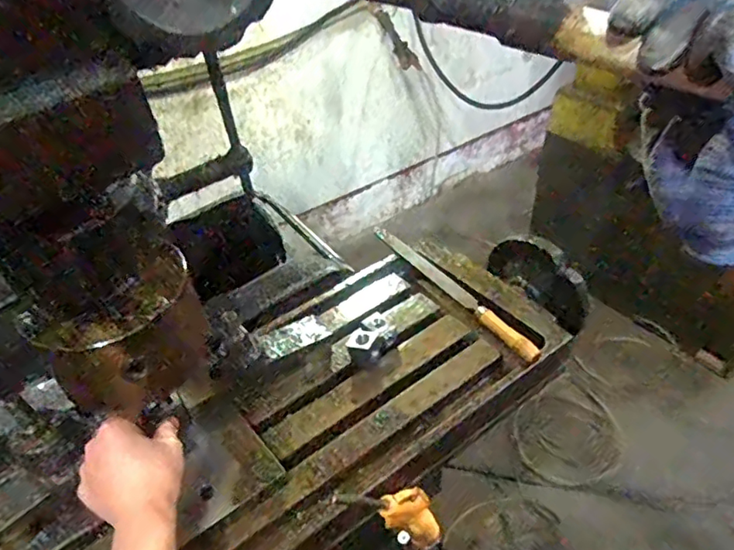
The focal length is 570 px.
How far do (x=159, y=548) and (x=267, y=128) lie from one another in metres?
1.549

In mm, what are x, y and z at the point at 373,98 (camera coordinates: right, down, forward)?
(21, -591, 1924)

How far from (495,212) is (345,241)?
714 millimetres

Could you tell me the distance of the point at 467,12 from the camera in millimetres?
1906

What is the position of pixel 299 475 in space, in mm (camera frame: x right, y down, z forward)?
(-61, 179, 499)

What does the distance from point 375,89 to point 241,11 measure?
66.51 inches

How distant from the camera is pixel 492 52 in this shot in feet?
6.797

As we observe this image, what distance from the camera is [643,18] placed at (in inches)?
9.95

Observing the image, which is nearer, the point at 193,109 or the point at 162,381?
the point at 162,381

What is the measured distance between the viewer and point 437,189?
92.45 inches

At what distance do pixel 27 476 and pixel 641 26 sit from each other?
594 millimetres

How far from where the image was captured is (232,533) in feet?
1.530

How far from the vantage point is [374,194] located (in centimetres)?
219.4

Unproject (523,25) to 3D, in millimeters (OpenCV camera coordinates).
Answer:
(553, -879, 2049)

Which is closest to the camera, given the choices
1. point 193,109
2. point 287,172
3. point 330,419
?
point 330,419

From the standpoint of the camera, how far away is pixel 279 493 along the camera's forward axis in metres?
0.487

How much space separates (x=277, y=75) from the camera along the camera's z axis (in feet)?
5.582

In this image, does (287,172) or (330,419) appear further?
(287,172)

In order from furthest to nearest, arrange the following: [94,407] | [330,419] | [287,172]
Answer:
[287,172] → [330,419] → [94,407]

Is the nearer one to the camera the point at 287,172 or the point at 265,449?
the point at 265,449

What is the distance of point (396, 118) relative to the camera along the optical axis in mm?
2020

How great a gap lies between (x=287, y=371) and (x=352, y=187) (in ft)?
5.166

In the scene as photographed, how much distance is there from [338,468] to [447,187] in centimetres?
196.9
